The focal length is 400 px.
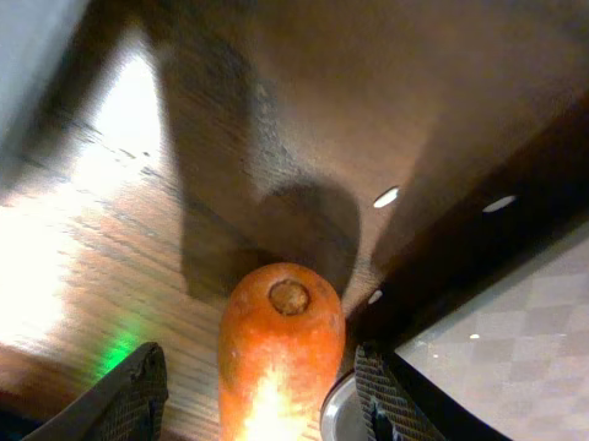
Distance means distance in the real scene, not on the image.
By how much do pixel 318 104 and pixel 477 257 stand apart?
59 millimetres

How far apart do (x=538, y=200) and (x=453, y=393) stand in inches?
3.13

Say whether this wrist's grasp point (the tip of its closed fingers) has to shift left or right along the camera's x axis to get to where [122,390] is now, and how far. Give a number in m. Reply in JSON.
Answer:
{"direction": "left", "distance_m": 0.021}

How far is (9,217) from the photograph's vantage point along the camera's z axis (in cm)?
8.9

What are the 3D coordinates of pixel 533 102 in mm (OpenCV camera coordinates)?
(46, -23, 81)

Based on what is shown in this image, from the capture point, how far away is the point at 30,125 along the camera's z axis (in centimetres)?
7.5

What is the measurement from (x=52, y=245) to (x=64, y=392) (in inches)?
2.92

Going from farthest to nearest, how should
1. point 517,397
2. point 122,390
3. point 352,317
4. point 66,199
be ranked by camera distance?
point 517,397 → point 352,317 → point 66,199 → point 122,390

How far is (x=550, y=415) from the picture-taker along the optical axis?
15.5cm

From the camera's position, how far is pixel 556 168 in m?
0.090

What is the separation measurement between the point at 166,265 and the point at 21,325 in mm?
54

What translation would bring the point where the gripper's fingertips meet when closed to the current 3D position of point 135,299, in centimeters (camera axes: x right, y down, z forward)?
(-3.6, -1.2, 1.4)

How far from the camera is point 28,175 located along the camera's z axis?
0.270 feet

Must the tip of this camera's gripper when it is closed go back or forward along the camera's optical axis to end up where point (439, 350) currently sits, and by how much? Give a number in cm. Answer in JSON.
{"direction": "forward", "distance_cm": 3.1}

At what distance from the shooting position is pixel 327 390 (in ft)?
0.310

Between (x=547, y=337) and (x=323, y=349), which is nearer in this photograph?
(x=323, y=349)

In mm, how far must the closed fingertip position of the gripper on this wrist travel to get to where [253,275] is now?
21

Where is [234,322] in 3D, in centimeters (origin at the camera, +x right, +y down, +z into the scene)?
(-1.4, 2.3, 8.9)

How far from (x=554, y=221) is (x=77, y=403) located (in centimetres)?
10.7

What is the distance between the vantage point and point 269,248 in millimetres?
99

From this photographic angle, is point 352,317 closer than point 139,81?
No

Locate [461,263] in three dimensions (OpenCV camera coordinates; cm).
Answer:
(4.3, 1.1, 10.7)

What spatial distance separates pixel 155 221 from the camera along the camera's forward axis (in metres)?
0.092

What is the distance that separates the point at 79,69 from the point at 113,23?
0.011 meters

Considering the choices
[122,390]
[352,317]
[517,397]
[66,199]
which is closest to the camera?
[122,390]

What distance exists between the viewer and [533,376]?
5.42 inches
